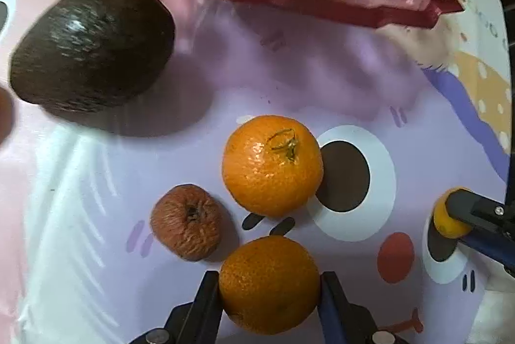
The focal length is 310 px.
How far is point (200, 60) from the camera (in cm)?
14.4
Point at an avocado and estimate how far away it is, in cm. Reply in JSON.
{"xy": [104, 43], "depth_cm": 8.5}
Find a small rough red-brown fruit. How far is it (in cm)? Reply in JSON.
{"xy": [186, 218], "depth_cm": 11.9}
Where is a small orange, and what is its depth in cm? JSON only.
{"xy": [271, 169], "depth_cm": 12.0}
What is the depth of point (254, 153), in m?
0.120
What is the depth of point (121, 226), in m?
0.134
